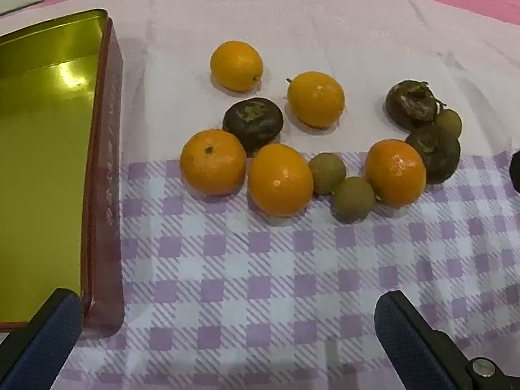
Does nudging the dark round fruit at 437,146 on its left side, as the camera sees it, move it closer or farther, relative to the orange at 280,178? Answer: Farther
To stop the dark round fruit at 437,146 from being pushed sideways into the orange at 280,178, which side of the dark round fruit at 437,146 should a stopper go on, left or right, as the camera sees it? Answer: Left
